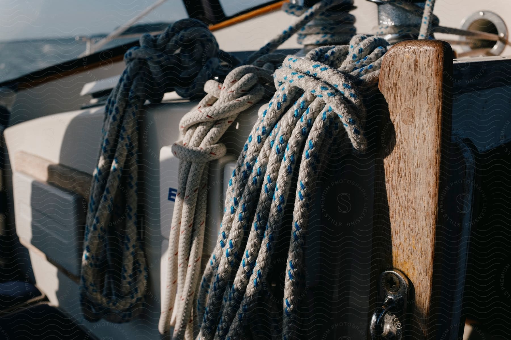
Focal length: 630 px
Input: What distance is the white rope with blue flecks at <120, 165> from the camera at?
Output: Maybe 87.9 cm.
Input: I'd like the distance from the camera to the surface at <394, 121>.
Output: I'd say 63.9 cm.
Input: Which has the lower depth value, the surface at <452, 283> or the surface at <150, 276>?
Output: Closer: the surface at <452, 283>
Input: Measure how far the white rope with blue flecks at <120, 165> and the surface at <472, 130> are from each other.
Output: 46.3 cm or so.
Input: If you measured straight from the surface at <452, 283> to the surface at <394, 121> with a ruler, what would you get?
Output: They're about 19.6 cm apart.
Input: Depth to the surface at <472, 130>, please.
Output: That's 72.2 cm.
